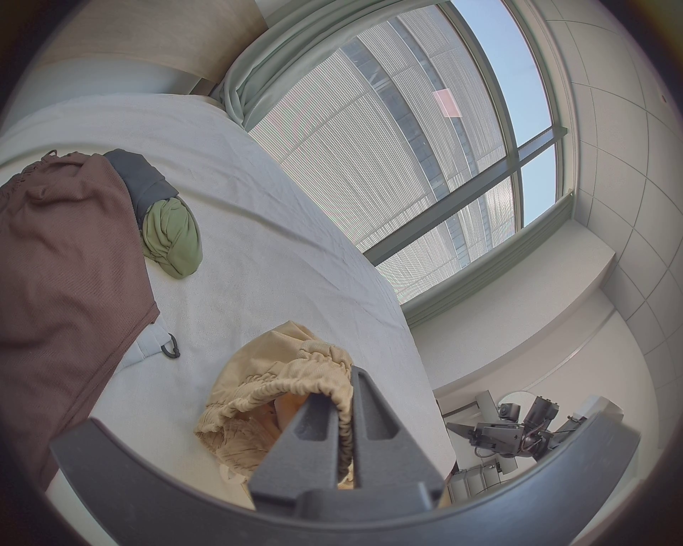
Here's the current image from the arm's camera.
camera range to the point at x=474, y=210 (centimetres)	137.3
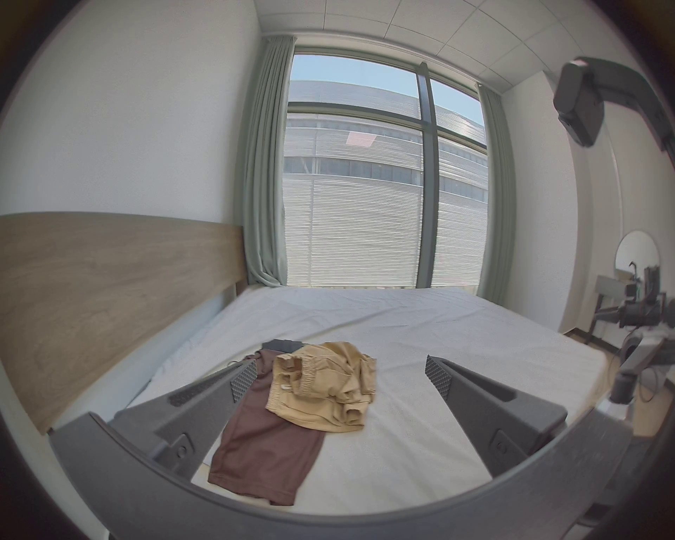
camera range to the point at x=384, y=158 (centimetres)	151.9
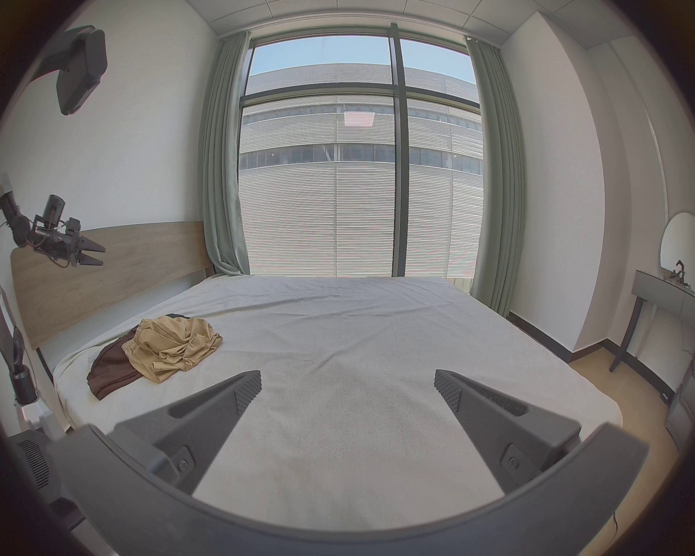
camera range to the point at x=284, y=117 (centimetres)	127.2
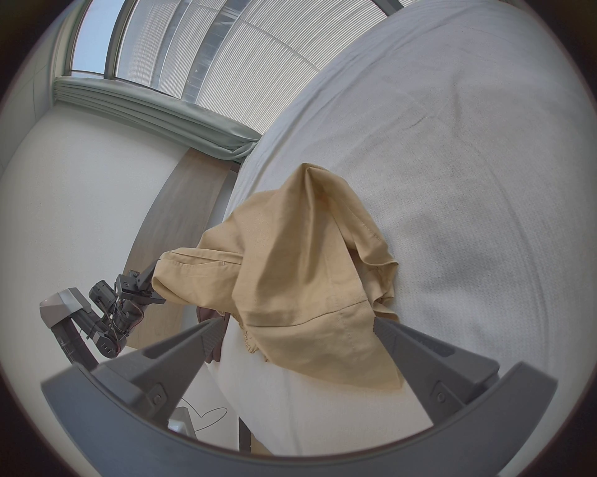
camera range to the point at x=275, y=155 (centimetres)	53.6
